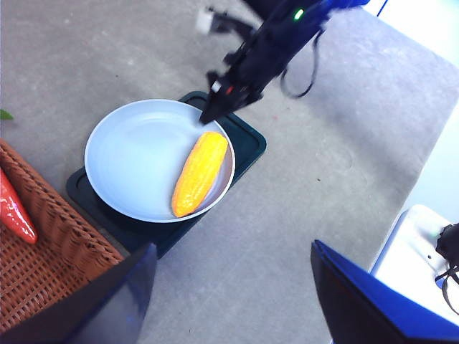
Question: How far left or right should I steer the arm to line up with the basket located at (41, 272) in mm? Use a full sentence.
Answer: The left/right displacement of the basket relative to the tool tip is 221 mm left.

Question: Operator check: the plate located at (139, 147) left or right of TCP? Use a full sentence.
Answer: In this image, the plate sits on the gripper's left.

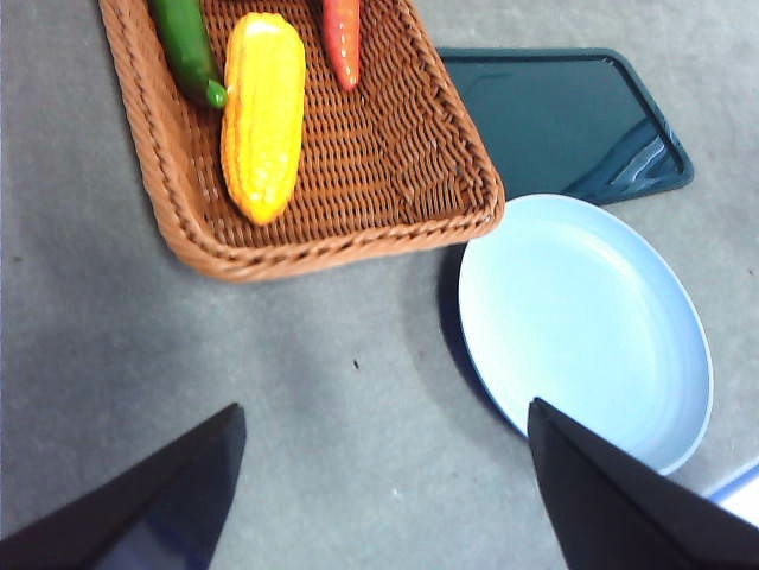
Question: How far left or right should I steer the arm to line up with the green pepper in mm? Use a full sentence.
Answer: The left/right displacement of the green pepper relative to the tool tip is 125 mm left.

